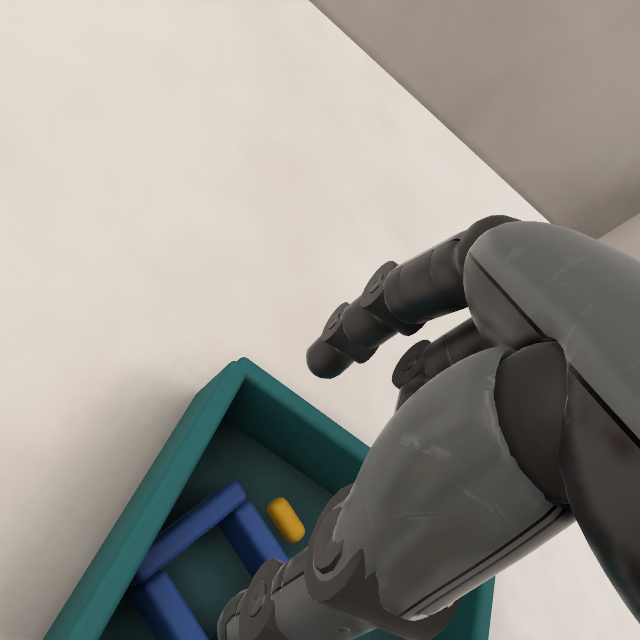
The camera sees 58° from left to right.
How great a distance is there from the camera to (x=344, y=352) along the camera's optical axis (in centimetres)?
19.4

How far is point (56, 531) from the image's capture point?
9.25 inches

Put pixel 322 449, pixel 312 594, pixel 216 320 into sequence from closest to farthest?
1. pixel 312 594
2. pixel 322 449
3. pixel 216 320

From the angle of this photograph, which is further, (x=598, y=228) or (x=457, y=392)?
(x=598, y=228)

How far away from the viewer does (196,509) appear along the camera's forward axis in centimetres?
24.8

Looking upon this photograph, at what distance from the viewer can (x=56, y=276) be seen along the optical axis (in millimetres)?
287

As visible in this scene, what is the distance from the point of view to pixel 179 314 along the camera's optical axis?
1.042 feet

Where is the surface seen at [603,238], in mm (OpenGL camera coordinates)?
(857, 246, -1728)

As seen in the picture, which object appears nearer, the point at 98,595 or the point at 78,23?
the point at 98,595

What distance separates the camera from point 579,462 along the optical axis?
7.1 cm

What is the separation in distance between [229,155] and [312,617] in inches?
13.54

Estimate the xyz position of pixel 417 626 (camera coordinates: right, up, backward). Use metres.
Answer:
(0.018, -0.056, -0.104)

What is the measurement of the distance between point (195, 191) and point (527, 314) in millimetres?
308

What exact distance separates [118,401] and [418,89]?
2333 mm

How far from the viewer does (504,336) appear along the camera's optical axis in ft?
0.331

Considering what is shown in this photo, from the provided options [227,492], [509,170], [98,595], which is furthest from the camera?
[509,170]

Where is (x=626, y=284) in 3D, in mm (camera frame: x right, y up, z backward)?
(45, 5, -84)

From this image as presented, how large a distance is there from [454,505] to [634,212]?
267.8 centimetres

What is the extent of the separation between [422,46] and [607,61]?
0.669 m

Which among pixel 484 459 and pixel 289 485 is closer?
pixel 484 459

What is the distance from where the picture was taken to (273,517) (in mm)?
267

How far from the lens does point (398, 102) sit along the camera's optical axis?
0.586 meters

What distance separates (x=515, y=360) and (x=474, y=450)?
1.5 centimetres
